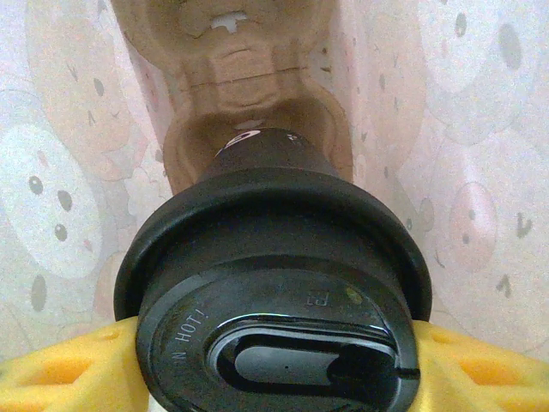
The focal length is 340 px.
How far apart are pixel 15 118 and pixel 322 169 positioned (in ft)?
0.301

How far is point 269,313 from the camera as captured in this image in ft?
0.245

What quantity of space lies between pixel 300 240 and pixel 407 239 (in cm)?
3.1

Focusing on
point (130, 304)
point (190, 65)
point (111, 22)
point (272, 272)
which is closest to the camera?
point (272, 272)

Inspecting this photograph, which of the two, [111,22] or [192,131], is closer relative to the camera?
[111,22]

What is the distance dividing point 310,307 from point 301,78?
0.489ft

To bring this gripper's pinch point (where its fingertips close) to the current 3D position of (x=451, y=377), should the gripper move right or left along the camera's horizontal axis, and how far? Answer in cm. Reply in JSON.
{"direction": "right", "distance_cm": 3.4}

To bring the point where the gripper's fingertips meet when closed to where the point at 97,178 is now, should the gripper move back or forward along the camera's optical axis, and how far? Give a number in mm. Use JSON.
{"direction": "forward", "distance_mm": 35}

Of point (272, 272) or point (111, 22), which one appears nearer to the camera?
point (272, 272)

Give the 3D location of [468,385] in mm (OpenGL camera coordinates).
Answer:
(36, -33, -61)

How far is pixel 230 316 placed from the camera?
2.93 inches

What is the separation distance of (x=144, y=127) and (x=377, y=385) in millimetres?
152

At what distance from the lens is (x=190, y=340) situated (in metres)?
0.077

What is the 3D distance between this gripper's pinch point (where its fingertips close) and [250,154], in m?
0.061

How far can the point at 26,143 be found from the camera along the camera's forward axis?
0.319 ft

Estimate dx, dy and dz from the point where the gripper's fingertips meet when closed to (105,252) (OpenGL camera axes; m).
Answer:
(-0.064, 0.020, -0.033)

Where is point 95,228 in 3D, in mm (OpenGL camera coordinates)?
(-65, -7, -123)

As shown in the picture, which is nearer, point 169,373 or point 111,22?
point 169,373

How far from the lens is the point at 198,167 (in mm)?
191

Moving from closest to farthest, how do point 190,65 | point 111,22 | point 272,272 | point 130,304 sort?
point 272,272
point 130,304
point 111,22
point 190,65

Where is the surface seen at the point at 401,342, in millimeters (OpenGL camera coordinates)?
(29, -30, -76)

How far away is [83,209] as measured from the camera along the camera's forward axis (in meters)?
0.118

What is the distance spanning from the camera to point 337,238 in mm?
74

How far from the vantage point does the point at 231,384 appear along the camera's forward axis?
0.270 feet

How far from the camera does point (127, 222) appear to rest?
144 mm

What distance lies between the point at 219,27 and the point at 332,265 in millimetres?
161
